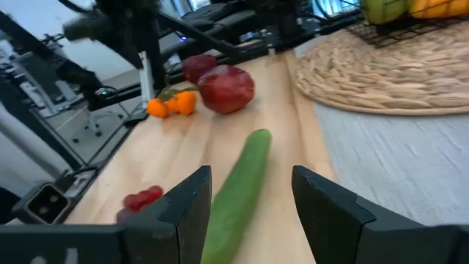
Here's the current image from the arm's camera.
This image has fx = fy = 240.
How far to the side of the end effector does the cucumber lie? 0.2 inches left.
how far away is the cucumber from the camera in this shot Approximately 8.6 inches.
